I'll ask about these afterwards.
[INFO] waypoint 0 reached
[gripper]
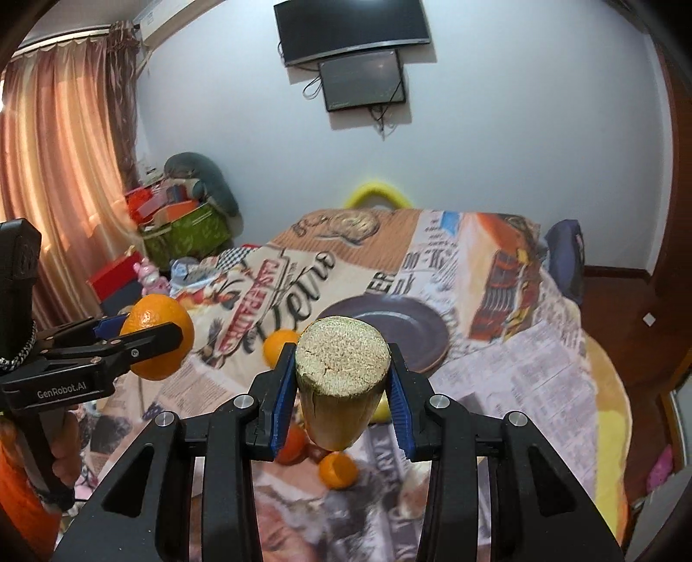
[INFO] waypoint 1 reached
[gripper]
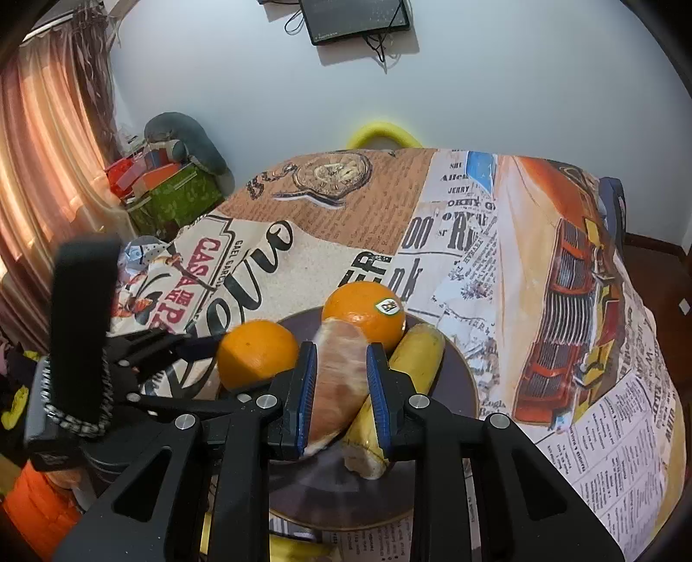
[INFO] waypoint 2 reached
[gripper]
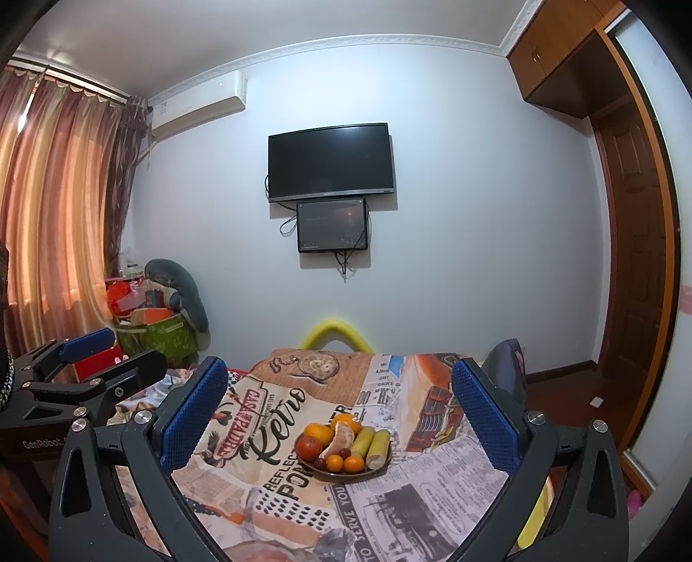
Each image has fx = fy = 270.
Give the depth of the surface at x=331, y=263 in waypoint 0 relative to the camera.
0.547 m
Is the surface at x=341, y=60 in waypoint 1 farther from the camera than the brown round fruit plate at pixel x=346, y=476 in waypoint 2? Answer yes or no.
yes
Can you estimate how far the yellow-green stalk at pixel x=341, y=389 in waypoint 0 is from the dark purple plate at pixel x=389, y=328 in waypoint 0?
0.306 m
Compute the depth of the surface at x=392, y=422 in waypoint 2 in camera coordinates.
0.559 m
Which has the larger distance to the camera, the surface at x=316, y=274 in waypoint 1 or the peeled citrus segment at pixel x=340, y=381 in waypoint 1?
the surface at x=316, y=274 in waypoint 1
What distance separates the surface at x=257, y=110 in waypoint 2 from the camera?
1.473 m
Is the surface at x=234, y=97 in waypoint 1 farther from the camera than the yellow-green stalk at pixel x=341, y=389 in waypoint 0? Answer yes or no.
yes
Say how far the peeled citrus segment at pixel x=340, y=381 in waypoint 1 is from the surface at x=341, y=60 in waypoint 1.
1.185 m
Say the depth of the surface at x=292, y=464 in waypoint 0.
0.230 m
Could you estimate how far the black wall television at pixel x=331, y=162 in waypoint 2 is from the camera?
1.402 m
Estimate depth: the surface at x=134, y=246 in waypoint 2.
1.723 m
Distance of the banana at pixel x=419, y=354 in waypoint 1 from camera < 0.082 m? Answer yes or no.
no
